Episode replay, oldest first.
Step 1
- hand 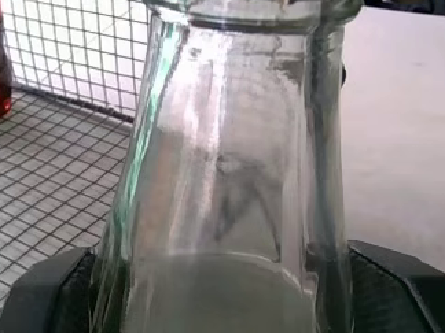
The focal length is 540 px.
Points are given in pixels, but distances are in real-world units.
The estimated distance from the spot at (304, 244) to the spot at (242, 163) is 1.5 cm.
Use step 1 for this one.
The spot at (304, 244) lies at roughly 8.1 cm from the camera.
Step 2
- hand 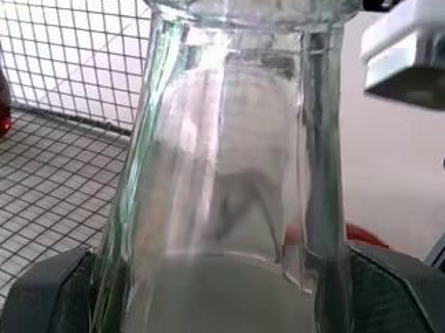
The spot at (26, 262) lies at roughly 26.0 cm from the camera.
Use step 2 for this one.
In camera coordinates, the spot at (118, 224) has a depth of 8.5 cm.
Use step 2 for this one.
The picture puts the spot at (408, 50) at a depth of 16.6 cm.
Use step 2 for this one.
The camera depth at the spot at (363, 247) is 9.5 cm.
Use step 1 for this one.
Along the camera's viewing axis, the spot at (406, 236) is 27.9 cm out.
